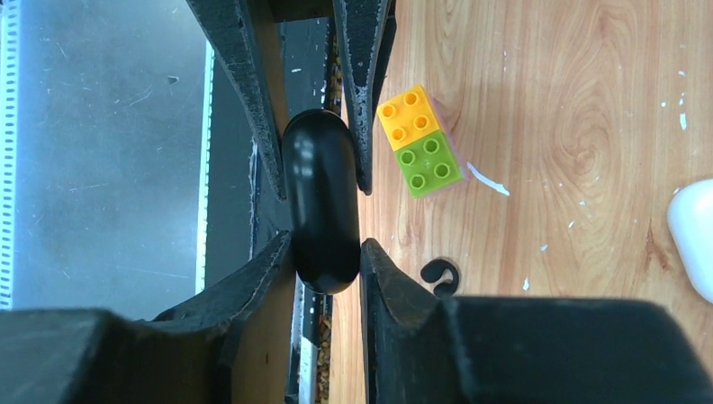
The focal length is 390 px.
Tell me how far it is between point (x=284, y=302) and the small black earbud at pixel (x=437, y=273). 0.172 m.
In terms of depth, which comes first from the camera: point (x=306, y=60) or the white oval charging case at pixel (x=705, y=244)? The white oval charging case at pixel (x=705, y=244).
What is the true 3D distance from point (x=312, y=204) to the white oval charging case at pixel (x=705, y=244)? 0.201 m.
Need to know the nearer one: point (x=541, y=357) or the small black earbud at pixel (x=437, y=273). Point (x=541, y=357).
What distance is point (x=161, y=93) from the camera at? 0.378 m.
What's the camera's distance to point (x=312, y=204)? 0.123 m.
